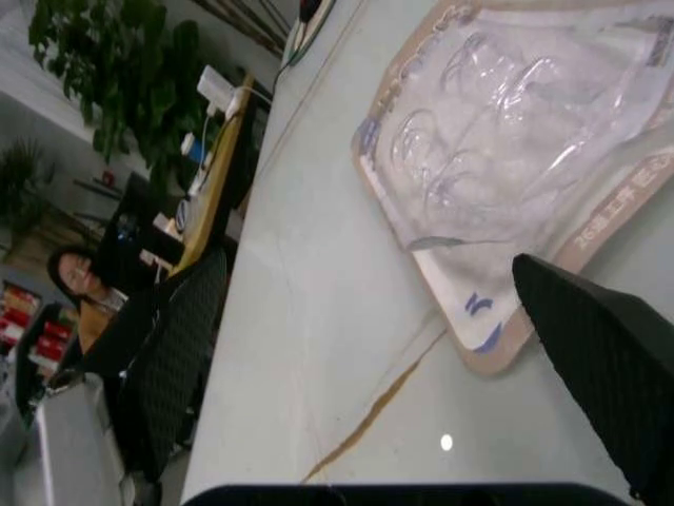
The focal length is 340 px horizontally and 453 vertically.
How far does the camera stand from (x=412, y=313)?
161mm

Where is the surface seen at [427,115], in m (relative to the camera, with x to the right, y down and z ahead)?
(0.054, -0.061, 0.199)

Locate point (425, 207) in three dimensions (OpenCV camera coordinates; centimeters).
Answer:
(4.6, -1.8, 17.2)

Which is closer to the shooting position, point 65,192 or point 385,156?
point 385,156

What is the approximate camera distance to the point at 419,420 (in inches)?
5.46

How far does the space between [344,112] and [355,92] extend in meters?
0.017

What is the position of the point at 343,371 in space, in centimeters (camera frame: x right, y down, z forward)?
(0.6, 4.8, 18.9)

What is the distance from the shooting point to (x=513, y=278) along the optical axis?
0.114 meters

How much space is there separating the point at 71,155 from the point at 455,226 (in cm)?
358.1

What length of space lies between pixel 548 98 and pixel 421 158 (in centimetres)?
6.6

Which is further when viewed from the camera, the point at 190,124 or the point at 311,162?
the point at 190,124

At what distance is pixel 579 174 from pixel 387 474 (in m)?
0.111

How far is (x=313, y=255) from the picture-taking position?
0.888 feet

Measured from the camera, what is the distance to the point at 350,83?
0.334m

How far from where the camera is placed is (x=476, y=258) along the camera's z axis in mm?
137

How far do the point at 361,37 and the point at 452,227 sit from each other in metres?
0.256

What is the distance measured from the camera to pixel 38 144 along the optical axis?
278.0 cm

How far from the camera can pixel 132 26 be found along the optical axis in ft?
7.019

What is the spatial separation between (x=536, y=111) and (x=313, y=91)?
1.103 feet

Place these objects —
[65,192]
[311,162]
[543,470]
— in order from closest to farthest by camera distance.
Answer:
[543,470]
[311,162]
[65,192]

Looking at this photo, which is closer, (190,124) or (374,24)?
(374,24)

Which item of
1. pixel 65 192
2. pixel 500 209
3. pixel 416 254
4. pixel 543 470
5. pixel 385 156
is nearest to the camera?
pixel 543 470

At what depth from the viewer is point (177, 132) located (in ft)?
7.504
